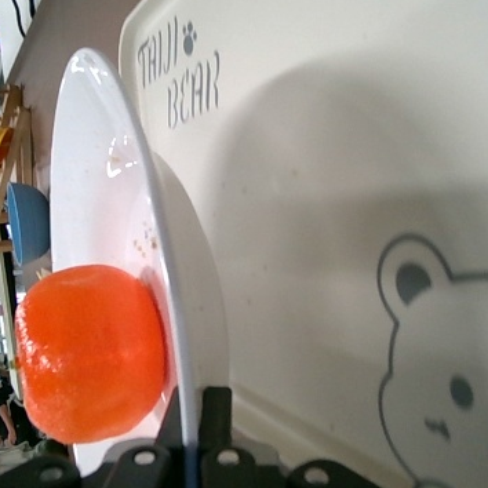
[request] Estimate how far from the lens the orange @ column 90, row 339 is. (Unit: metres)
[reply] 0.191 m
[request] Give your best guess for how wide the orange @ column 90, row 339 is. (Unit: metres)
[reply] 0.052 m
